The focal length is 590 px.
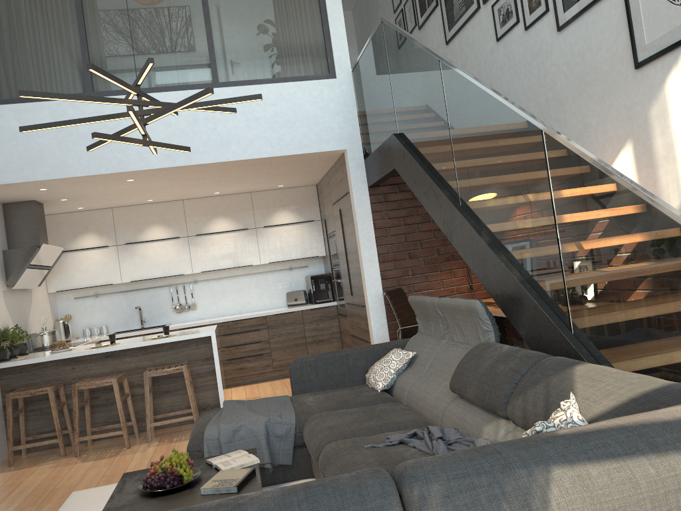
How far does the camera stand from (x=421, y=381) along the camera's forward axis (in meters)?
3.65

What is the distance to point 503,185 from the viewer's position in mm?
3113

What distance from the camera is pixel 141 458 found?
463cm

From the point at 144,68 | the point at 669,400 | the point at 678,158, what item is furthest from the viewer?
the point at 678,158

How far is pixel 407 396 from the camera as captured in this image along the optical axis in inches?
146

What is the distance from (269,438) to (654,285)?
232cm

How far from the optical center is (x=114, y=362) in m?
5.48

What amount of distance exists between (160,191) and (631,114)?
15.9 ft

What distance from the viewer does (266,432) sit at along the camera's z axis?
11.5ft

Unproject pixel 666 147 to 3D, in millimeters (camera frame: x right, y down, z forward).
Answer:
(1935, -642, 3505)

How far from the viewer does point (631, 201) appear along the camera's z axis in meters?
2.16

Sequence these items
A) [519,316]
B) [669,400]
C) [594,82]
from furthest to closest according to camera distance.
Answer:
[594,82] > [519,316] > [669,400]

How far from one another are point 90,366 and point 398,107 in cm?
361

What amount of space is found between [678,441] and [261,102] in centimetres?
485

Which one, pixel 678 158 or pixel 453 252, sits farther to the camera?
pixel 453 252

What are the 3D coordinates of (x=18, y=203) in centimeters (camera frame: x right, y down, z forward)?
(-332, -53, 608)

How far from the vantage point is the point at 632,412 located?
5.88 feet

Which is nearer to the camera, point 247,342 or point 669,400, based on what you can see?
point 669,400

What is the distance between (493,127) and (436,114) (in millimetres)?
814

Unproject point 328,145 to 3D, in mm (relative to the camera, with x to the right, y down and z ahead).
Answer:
(-113, -1067, 5716)

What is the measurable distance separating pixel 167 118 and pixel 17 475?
3245 millimetres

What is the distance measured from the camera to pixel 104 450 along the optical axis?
16.5 ft

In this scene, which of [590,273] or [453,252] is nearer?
[590,273]
